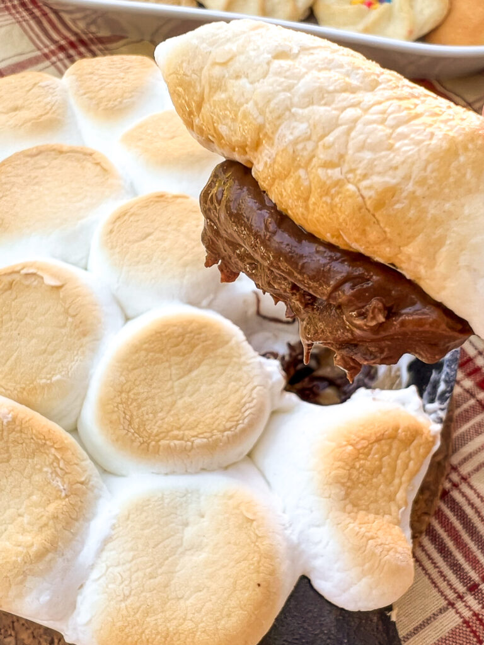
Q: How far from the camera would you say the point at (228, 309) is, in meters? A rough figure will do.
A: around 0.23m
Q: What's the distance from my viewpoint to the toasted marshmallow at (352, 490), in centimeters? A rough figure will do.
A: around 20cm
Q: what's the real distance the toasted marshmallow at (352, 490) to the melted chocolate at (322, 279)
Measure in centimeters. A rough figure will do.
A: around 6cm
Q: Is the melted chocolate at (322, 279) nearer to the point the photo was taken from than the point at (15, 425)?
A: yes
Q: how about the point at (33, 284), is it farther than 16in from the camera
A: no
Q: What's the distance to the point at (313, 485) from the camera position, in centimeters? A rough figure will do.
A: around 20cm
